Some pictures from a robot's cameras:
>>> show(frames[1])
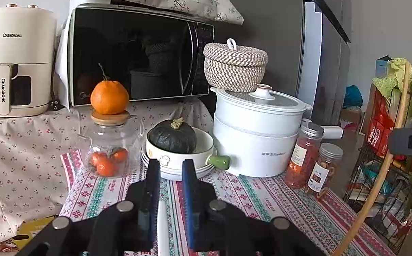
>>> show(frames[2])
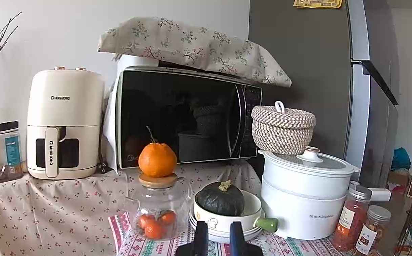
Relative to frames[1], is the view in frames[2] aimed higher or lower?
higher
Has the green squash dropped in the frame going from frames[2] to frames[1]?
no
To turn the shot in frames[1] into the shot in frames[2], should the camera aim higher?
yes
